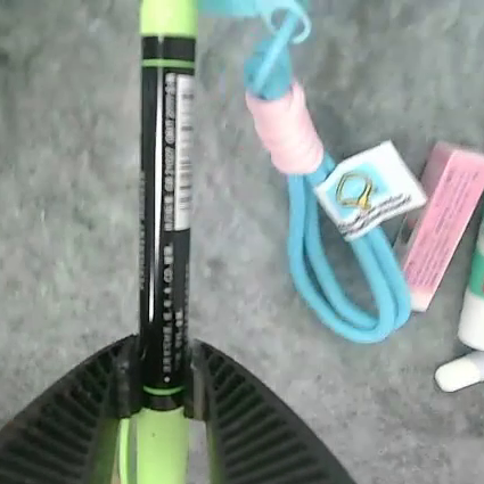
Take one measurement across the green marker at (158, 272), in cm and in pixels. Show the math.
Real size ≈ 1.1 cm
Edges: (140, 272), (188, 273)
Size in the image = √((188 - 140)² + (273 - 272)²) = 48 px
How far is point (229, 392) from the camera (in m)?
0.112
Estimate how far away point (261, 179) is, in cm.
18.8
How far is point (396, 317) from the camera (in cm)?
19.6
